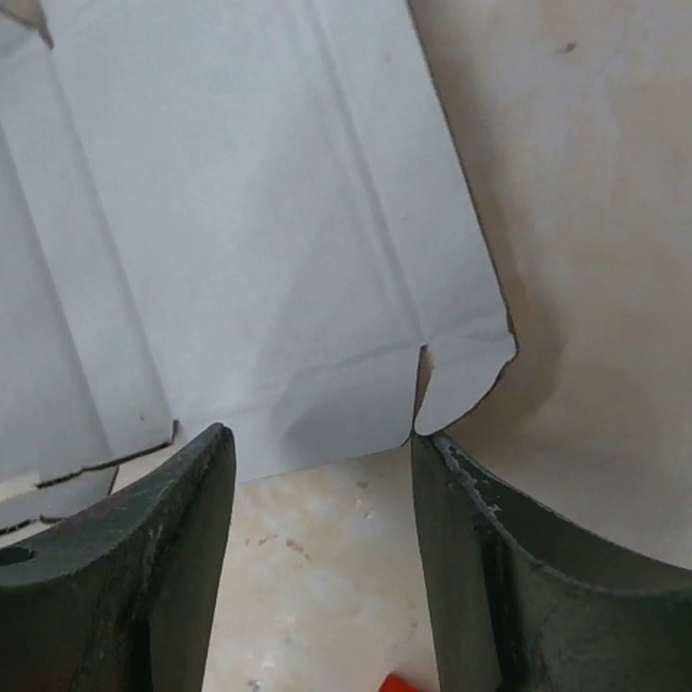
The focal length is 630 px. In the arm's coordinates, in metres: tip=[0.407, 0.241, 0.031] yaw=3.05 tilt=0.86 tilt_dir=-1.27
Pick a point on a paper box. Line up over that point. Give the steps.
Paper box: at (133, 237)
Going straight down, the gripper lands at: (339, 427)
Gap right in the image ≈ -0.063 m
Gap up in the image ≈ 0.049 m
Image right, in the arm's axes = (cos(yaw), sin(yaw)) = (cos(3.05), sin(3.05)) = (-0.996, 0.091)
Image up, in the arm's axes = (-sin(yaw), cos(yaw)) = (-0.091, -0.996)
Move = gap right × image right + gap up × image up = -0.063 × (-0.996, 0.091) + 0.049 × (-0.091, -0.996) = (0.058, -0.055) m
Goal = tip + move = (0.407, 0.241) + (0.058, -0.055) = (0.465, 0.186) m
Distance to move = √(0.058² + (-0.055)²) = 0.080 m
Already lined up (within 0.02 m)? 0.080 ≥ 0.02, so no
